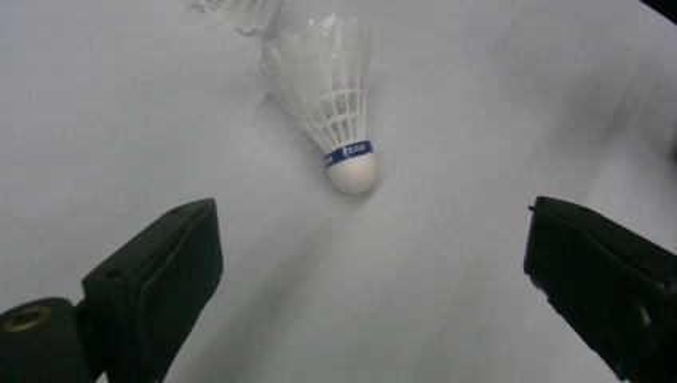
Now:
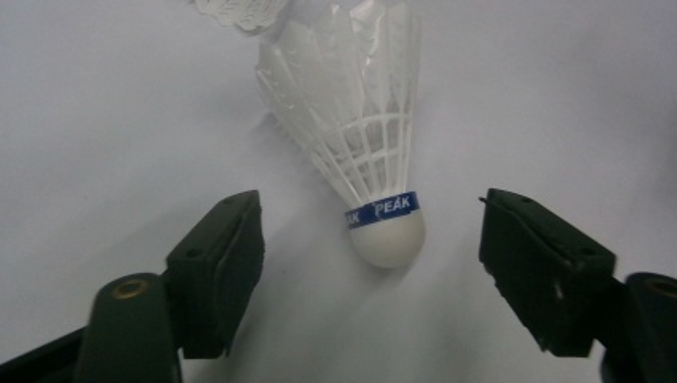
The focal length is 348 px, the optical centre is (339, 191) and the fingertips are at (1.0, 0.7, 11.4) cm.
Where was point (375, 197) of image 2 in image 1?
[342, 144]
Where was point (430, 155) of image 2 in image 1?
[385, 121]
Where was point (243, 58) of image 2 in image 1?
[245, 53]
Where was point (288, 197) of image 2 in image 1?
[283, 153]
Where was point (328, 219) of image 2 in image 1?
[312, 165]
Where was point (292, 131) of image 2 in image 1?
[285, 104]
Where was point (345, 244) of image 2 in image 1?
[325, 181]
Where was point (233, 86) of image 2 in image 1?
[239, 75]
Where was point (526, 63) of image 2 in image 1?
[459, 51]
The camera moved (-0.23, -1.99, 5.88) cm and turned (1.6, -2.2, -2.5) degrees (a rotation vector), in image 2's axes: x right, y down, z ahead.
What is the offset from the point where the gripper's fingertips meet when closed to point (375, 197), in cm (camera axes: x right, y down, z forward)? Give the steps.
Same point in image 1: (342, 144)
Lens distortion: small
Without the rotation = (342, 144) rotated by (-1.6, 2.2, 2.5) degrees = (357, 154)
Parallax in y = 154 - 197 = -43 px
Pixels from centre = 154 - 191 = -37 px
Depth = (focal length × move down - pixels from centre × move ahead) / parallax = (348 × (-1.99) - (-37) × 5.88) / (-43) = (-692.52 - (-217.56)) / (-43) = -474.96 / (-43) = 11.0 cm
Right of the camera = (x - centre x) × depth / focal length = (375 - 339) × 11.0 / 348 = 1.1 cm
Down from the camera = (y - centre y) × depth / focal length = (197 - 191) × 11.0 / 348 = 0.2 cm
Offset = (right, down, depth) - fingertips = (1.1, 0.2, 11.0) - (1.0, 0.7, 11.4) = (0.1, -0.5, -0.4) cm
Would the fingertips close on that exact spot? yes
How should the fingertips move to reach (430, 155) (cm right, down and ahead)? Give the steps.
Same point in image 1: (385, 121)
Lens distortion: small
Without the rotation = (385, 121) rotated by (-1.6, 2.2, 2.5) degrees = (401, 133)
Parallax in x = 401 - 430 = -29 px
Pixels from centre = 401 - 339 = 62 px
Depth = (focal length × move right - pixels from centre × move ahead) / parallax = (348 × (-0.23) - 62 × 5.88) / (-29) = (-80.04 - 364.56) / (-29) = -444.6 / (-29) = 15.3 cm
Right of the camera = (x - centre x) × depth / focal length = (430 - 339) × 15.3 / 348 = 4.0 cm
Down from the camera = (y - centre y) × depth / focal length = (155 - 191) × 15.3 / 348 = -1.6 cm
Offset = (right, down, depth) - fingertips = (4.0, -1.6, 15.3) - (1.0, 0.7, 11.4) = (3.0, -2.3, 3.9) cm
Would the fingertips close on that exact spot? no
